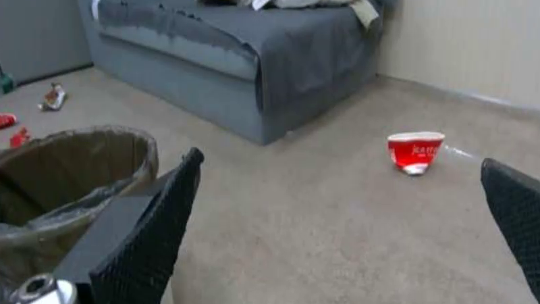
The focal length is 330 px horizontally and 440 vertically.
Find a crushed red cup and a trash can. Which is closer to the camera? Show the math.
Crushed red cup: at (412, 149), depth ~ 91.7 cm
Trash can: at (54, 182), depth ~ 54.5 cm
Depths: 54.5 < 91.7
Answer: trash can
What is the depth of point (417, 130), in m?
1.140
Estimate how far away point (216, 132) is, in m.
1.172
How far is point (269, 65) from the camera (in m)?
0.940
